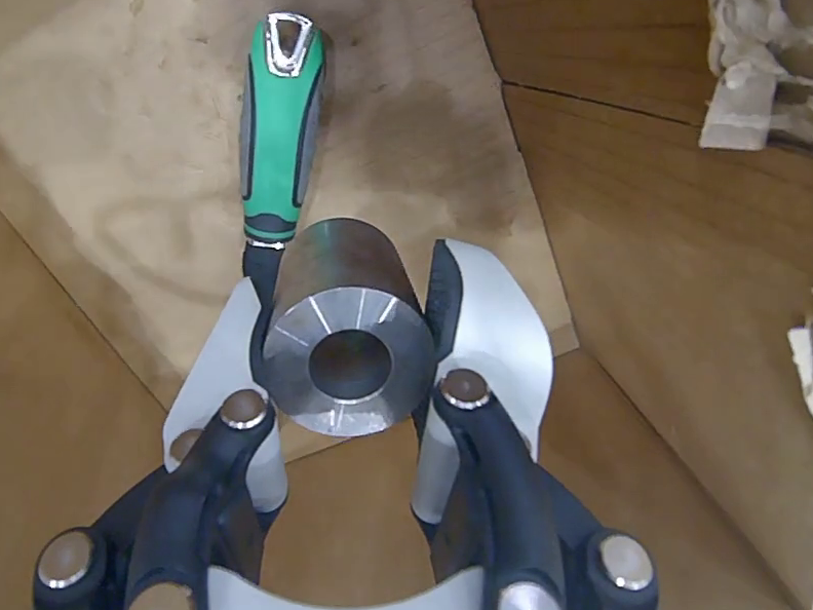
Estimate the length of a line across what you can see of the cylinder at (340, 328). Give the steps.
Real size ≈ 3.1 cm
Opposite edges: (269, 328), (427, 328)
Apparent size = 427 − 269 = 158 px
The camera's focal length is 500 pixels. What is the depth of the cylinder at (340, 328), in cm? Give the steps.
Depth = focal length × real size ÷ apparent size = 500 × 3.1 ÷ 158 = 9.8 cm
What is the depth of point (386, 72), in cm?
20.3
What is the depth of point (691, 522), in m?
0.17
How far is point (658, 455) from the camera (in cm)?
19.2
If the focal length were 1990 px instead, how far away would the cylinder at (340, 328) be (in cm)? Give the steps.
Depth = focal length × real size ÷ apparent size = 1990 × 3.1 ÷ 158 = 39.0 cm
